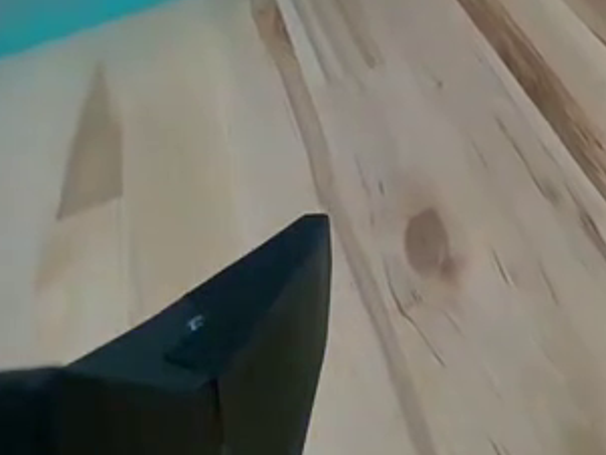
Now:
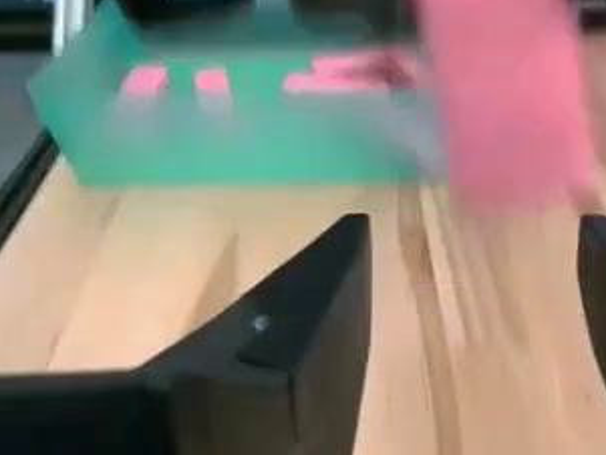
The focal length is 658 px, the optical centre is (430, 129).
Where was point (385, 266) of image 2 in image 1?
[245, 45]
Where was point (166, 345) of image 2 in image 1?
[57, 170]
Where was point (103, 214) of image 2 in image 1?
out of view
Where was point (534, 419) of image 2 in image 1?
[393, 116]
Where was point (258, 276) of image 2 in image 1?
[129, 91]
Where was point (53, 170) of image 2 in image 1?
out of view
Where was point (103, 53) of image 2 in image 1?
out of view
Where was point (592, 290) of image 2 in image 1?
on the gripper
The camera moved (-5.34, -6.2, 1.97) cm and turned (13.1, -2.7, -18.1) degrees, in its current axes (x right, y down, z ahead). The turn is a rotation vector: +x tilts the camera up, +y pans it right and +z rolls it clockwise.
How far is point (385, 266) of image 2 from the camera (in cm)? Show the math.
In image 1: (245, 45)
Lens distortion: small
Without the rotation = (245, 45) rotated by (-13.1, 2.7, 18.1) degrees = (291, 146)
Disparity in y = 146 - 266 = -120 px
Pixels from centre = 146 - 129 = 17 px
Depth = (focal length · move down - pixels from centre · move ahead) / disparity = (658 · (-6.2) - 17 · 1.97) / (-120) = (-4079.6 - 33.49) / (-120) = -4113.09 / (-120) = 34.3 cm
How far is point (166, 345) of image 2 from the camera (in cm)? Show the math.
In image 1: (57, 170)
Lens distortion: small
Without the rotation = (57, 170) rotated by (-13.1, 2.7, 18.1) degrees = (72, 205)
Disparity in y = 205 - 345 = -140 px
Pixels from centre = 205 - 129 = 76 px
Depth = (focal length · move down - pixels from centre · move ahead) / disparity = (658 · (-6.2) - 76 · 1.97) / (-140) = (-4079.6 - 149.72) / (-140) = -4229.32 / (-140) = 30.2 cm
